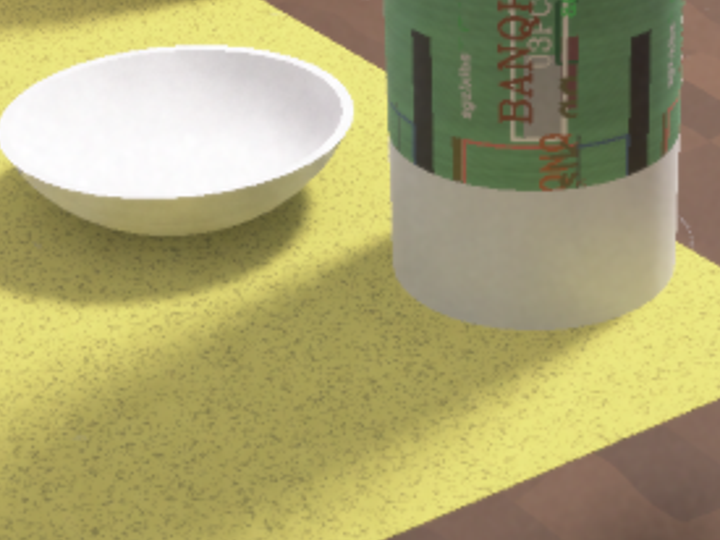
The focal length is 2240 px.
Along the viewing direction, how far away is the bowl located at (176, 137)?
669 mm

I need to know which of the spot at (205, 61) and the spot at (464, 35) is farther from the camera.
The spot at (205, 61)

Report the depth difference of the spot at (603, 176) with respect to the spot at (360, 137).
-121 mm

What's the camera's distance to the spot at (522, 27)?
534 mm

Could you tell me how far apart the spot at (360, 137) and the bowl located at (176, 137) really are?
55 mm

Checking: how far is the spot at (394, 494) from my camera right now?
513 mm

